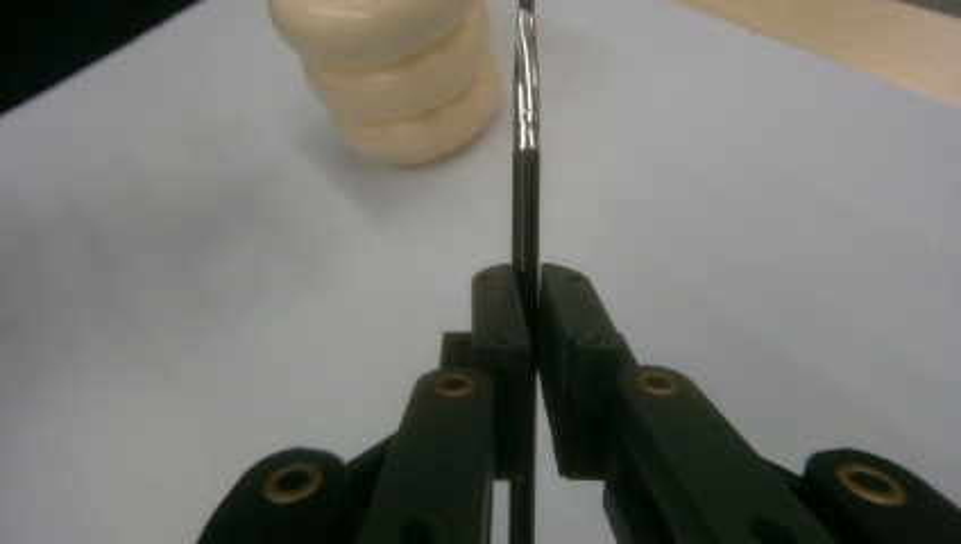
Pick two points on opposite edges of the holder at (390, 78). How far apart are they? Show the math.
Real span ≈ 10.7 cm
Opposite edges: (309, 82), (502, 82)
Span in the image = 502 - 309 = 193 px
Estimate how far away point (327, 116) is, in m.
0.316
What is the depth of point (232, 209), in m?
0.290
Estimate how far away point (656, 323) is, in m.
0.212
